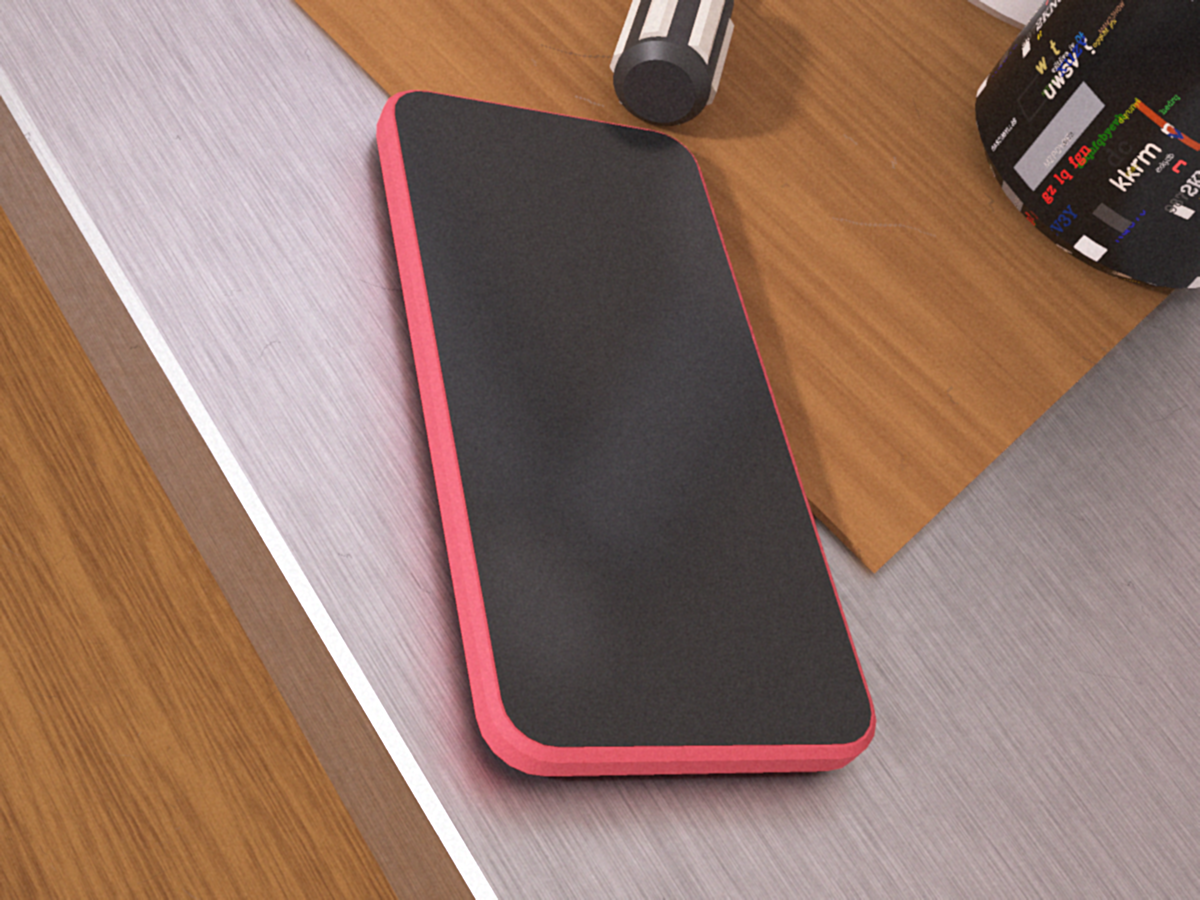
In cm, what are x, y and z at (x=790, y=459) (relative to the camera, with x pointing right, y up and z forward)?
(3.8, -0.2, 32.2)

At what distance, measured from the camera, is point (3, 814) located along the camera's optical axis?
115.4 centimetres

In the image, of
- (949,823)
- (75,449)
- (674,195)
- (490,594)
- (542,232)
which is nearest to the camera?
(490,594)

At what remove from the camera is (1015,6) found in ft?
1.559

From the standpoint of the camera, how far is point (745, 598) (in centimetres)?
29.6

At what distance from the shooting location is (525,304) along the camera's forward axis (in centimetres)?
31.9

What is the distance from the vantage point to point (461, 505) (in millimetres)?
283

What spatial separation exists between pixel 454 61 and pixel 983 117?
148mm

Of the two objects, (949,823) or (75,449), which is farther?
(75,449)

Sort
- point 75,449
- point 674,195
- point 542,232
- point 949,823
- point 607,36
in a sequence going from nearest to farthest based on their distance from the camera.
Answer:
point 949,823 < point 542,232 < point 674,195 < point 607,36 < point 75,449

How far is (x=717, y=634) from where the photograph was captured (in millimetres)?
288

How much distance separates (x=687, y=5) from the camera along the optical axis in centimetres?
37.6

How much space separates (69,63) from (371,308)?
3.13 inches

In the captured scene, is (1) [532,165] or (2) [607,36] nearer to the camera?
(1) [532,165]

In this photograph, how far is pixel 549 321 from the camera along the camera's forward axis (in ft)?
1.044

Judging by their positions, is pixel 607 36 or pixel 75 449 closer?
pixel 607 36

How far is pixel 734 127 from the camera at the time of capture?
0.396 meters

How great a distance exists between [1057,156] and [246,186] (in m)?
0.205

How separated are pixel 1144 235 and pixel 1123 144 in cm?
2.6

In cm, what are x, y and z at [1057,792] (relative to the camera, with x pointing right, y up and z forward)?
(8.9, -6.6, 31.2)

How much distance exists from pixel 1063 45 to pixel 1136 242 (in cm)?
5.3

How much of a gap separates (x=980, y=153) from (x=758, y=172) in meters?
0.080

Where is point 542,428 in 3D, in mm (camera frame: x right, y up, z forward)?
(-11, 4, 301)
